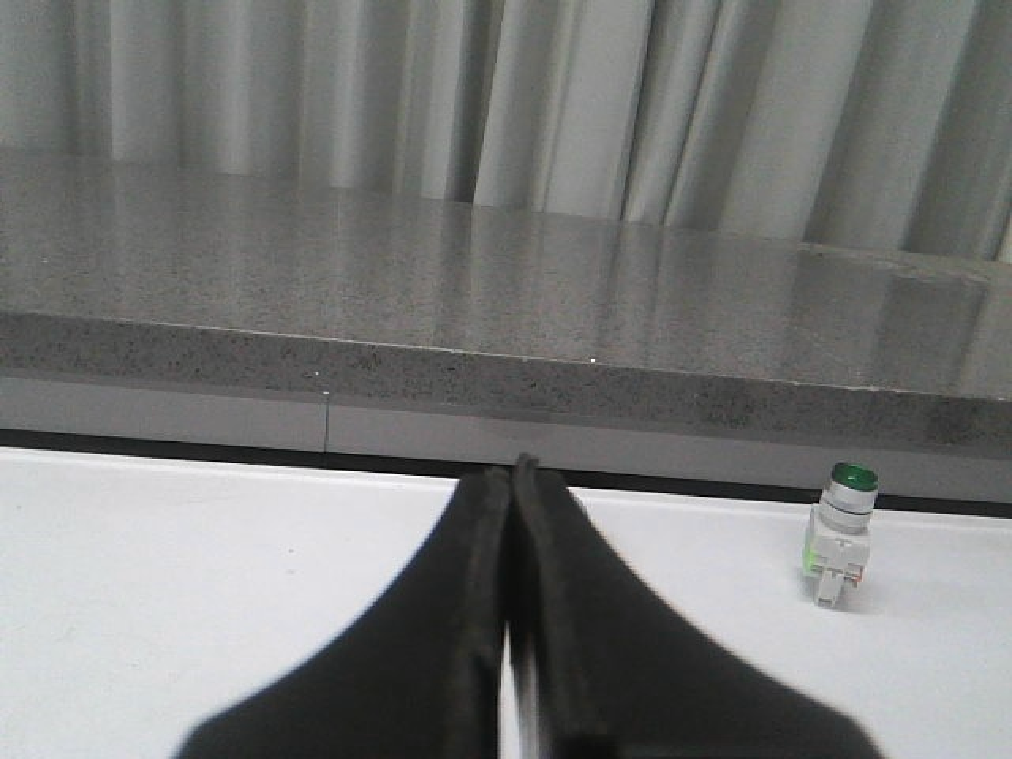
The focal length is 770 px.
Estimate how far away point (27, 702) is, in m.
0.324
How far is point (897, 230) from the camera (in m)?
1.200
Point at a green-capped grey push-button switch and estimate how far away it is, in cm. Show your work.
Position in the image: (840, 533)
Edges: (829, 604), (847, 461)
Size in the image = sqrt((847 - 829)**2 + (604 - 461)**2) = 144 px
True size ~ 8.4 cm
Depth = focal length * true size / size in the image = 770 * 8.4 / 144 = 44.9 cm
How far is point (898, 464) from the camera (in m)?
0.577
